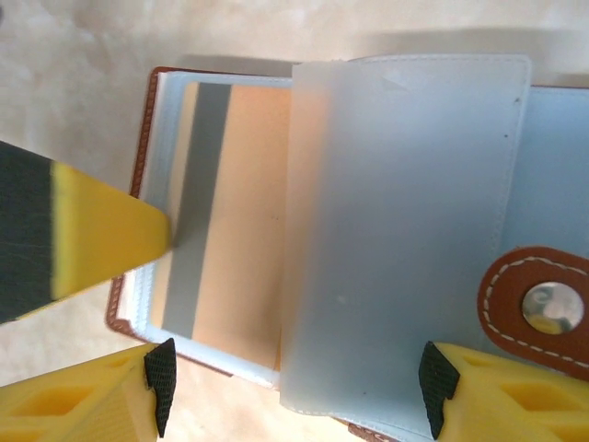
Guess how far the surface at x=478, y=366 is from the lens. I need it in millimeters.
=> About 76 mm
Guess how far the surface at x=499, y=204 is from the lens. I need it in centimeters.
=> About 8.4 cm
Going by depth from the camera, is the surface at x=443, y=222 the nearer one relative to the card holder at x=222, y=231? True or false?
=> True
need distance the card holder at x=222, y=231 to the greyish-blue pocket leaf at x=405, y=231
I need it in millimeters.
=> About 58 mm
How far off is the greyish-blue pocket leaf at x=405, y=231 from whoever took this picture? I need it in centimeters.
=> About 9.3 cm
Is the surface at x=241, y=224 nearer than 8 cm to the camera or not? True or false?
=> False
